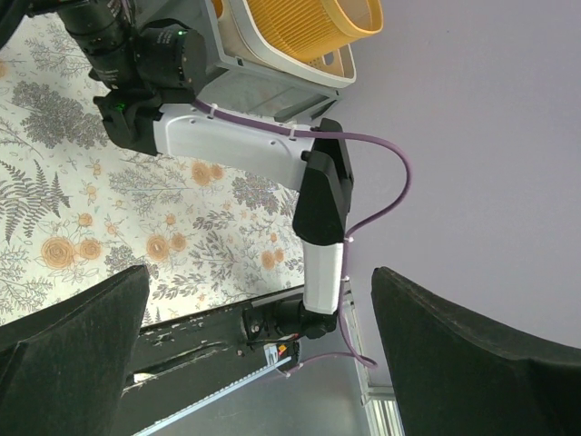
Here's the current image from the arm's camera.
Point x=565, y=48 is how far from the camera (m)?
Roughly 0.755 m
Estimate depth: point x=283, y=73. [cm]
Roughly 67.6 cm
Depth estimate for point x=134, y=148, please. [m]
Roughly 0.448 m
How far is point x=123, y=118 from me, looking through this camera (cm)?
Roughly 41.2 cm
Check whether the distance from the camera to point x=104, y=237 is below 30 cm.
No
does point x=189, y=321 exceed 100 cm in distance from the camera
No
